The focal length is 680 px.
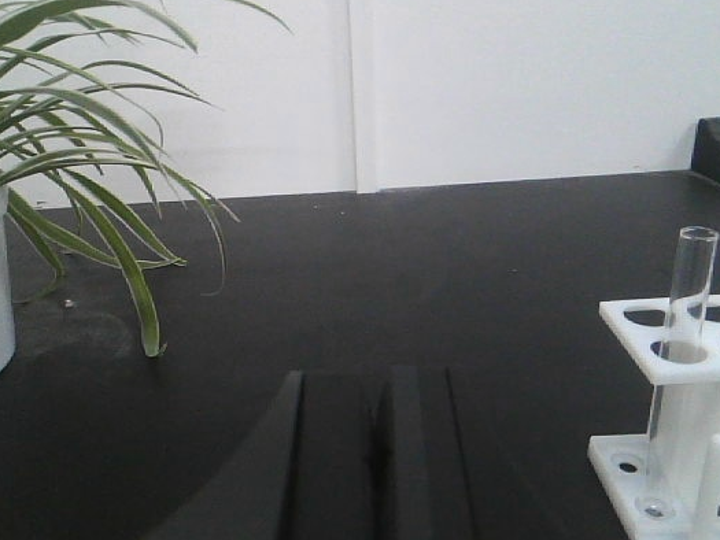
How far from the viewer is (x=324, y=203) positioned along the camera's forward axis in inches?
31.85

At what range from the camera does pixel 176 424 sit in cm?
42.2

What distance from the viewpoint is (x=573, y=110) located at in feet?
2.77

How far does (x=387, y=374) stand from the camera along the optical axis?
1.522 feet

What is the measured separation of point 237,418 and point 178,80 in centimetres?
49.5

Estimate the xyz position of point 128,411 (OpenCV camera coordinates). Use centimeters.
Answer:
(-14.6, 9.0, 43.6)

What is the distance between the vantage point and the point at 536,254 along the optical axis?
25.53 inches

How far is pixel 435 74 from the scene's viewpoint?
0.81 metres

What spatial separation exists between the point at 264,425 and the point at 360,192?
75.9 cm

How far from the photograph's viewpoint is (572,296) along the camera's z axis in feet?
1.84

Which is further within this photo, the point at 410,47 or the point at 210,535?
the point at 410,47

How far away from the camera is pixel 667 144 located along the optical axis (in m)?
0.87

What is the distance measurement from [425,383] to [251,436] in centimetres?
2.8

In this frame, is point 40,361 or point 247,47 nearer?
point 40,361

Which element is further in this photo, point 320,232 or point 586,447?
point 320,232

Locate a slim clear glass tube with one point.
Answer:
(696,280)

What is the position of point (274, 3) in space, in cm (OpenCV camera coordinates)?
(-9.5, -30.1, 75.9)

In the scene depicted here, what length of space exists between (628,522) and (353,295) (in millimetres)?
302
